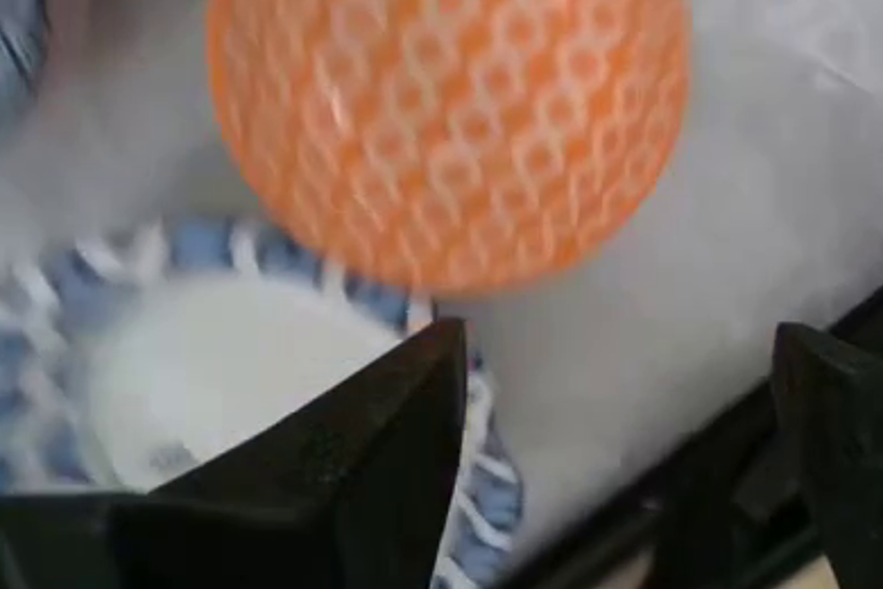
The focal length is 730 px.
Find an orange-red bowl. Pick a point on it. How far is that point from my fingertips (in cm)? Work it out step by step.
Where the fingertips would meet: at (620, 350), depth ≈ 10.9 cm
Orange-red bowl: at (447, 50), depth ≈ 20.4 cm
Ahead = object depth - fingertip depth = 20.4 - 10.9 = 9.5 cm
Right of the fingertips ≈ -3.9 cm
Down from the fingertips ≈ -6.7 cm
Total distance = sqrt(ahead^2 + right^2 + down^2) = sqrt(9.5^2 + (-3.9)^2 + (-6.7)^2) = 12.3 cm
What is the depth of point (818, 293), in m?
0.314
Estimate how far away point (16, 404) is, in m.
0.265
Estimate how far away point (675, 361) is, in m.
0.315
